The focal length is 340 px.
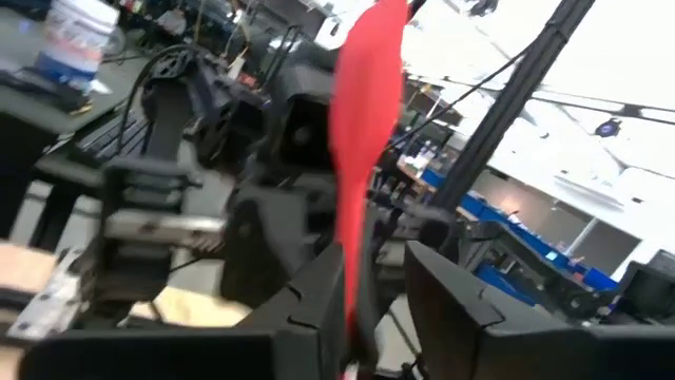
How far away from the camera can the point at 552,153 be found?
184.21 inches

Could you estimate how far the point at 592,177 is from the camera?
14.329ft

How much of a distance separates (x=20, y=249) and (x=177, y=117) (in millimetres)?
334

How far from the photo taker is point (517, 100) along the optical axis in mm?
468

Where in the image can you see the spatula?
[364,128]

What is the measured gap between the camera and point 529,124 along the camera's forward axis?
16.125ft

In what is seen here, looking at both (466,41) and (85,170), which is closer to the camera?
(85,170)

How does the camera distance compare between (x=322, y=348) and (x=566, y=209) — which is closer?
(x=322, y=348)

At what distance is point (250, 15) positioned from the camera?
449.0cm

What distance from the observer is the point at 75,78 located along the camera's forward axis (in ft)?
2.44

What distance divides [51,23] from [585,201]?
5263mm

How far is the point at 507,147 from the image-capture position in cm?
499.5

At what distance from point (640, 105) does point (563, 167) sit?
1.87m

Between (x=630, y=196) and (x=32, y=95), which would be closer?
(x=32, y=95)

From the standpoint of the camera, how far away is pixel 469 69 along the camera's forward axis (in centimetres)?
413.0

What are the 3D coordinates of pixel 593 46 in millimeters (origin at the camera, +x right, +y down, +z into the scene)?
(2264, -1311, 3022)

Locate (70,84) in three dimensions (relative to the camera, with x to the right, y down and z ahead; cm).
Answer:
(-59.2, -23.8, 73.9)

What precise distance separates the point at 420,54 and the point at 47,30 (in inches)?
175.81
